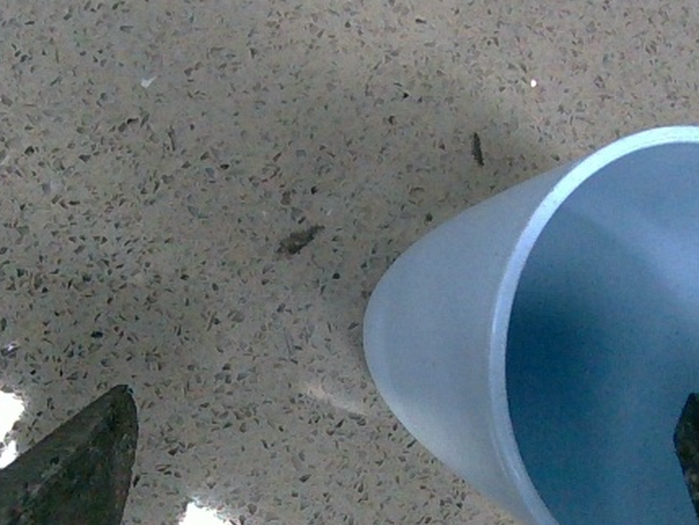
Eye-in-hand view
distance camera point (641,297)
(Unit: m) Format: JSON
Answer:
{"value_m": 0.160}
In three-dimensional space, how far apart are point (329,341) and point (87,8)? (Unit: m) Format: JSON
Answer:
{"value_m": 0.115}
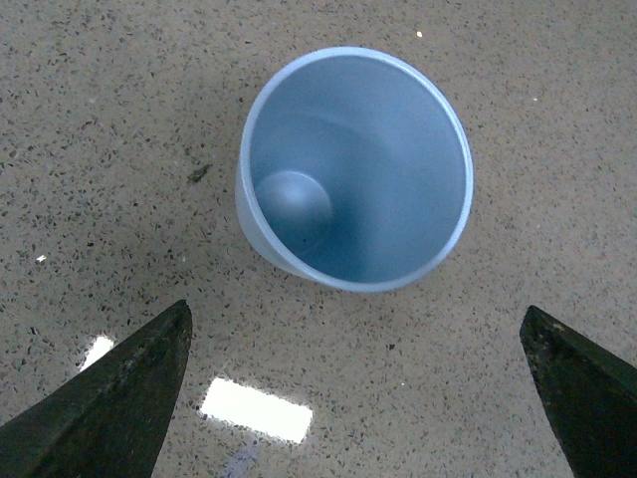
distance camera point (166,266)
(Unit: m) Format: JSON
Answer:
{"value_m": 0.200}
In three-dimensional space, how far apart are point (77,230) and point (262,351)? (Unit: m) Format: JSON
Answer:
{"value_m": 0.109}
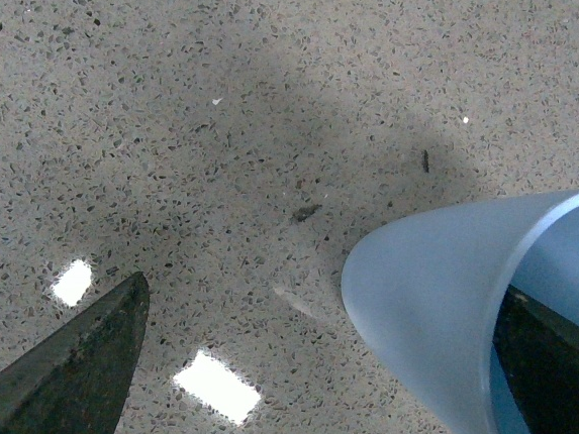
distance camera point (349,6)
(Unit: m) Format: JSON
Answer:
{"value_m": 0.188}
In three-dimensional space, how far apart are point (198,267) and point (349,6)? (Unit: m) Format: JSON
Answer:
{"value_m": 0.138}
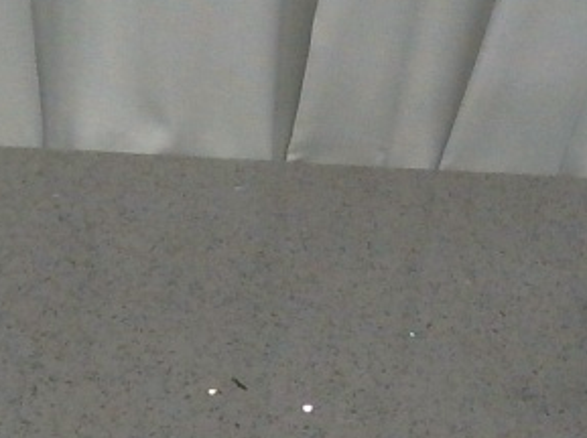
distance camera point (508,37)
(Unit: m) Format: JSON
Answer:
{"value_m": 0.611}
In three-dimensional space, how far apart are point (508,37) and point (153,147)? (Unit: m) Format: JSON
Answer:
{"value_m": 0.289}
